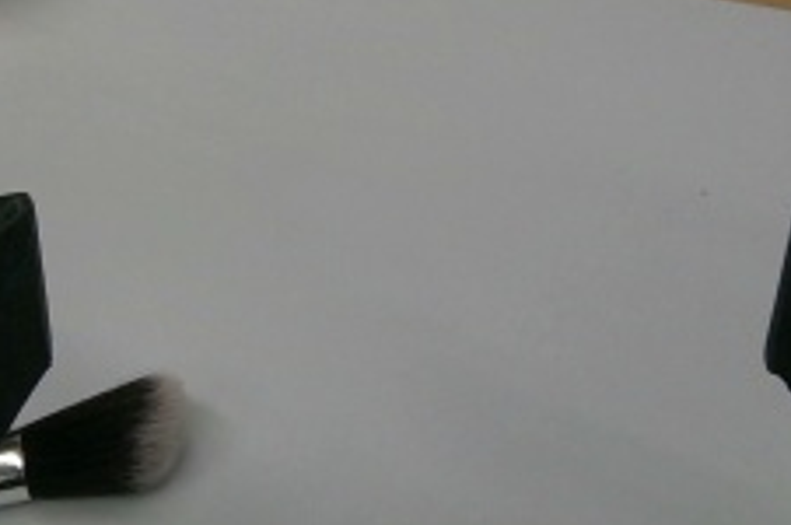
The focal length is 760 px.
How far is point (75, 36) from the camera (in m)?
0.354
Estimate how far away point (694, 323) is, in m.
0.206
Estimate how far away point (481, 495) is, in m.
0.167
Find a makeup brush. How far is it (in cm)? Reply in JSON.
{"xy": [99, 449], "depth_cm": 16.2}
